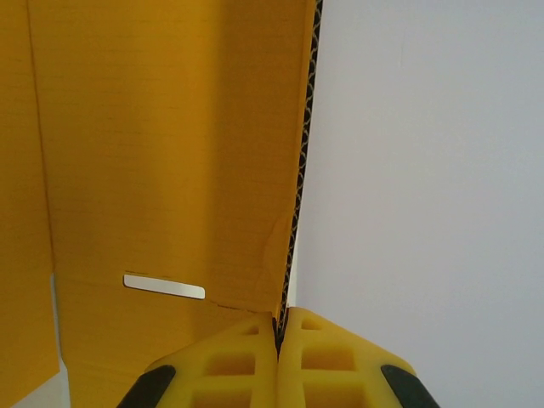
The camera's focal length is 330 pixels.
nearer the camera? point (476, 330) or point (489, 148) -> point (489, 148)
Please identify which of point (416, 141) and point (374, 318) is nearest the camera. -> point (416, 141)
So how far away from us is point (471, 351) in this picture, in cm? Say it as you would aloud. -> fifty-two centimetres
